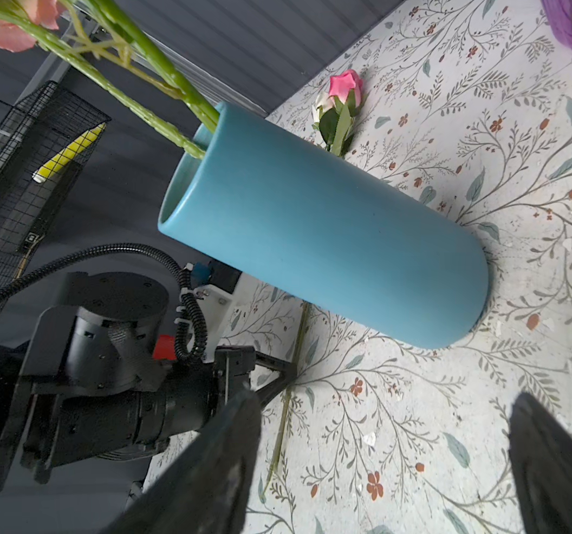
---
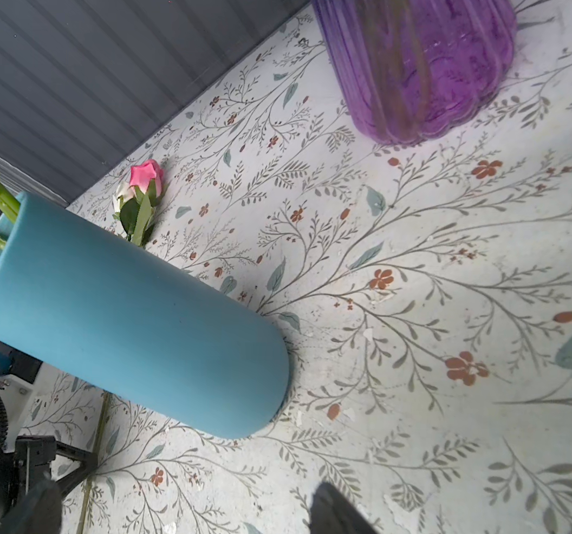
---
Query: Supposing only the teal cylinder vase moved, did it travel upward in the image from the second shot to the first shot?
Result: Yes.
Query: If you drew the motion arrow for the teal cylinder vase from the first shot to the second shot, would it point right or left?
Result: Left.
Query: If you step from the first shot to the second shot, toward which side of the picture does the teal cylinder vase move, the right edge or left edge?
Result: Left edge.
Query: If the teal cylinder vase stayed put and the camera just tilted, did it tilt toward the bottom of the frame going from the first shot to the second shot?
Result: No.
